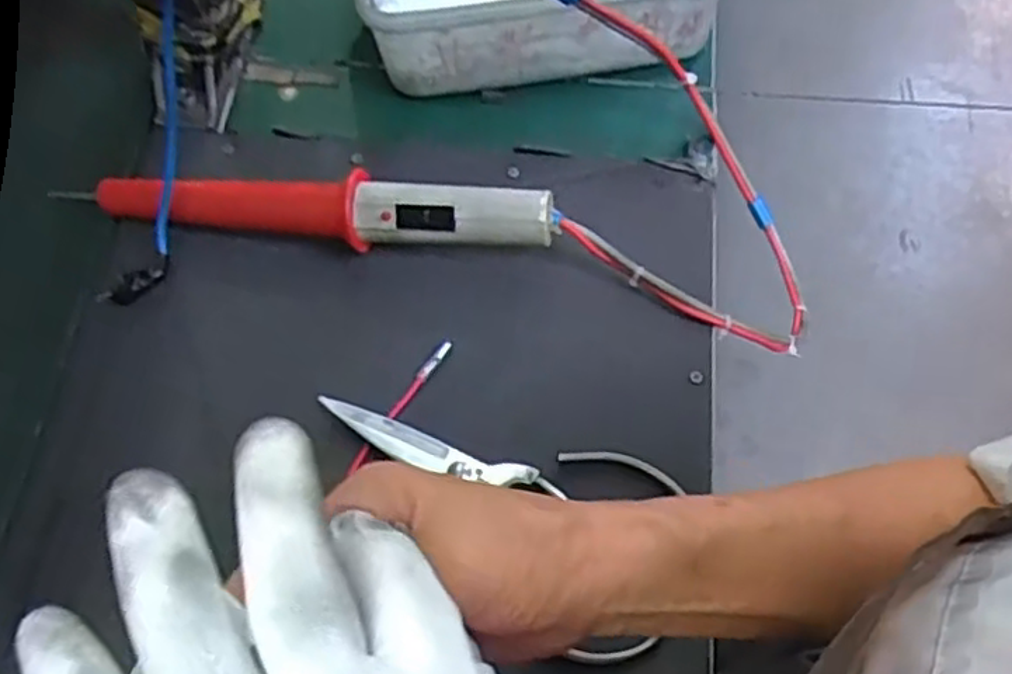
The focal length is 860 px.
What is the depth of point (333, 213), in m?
0.460
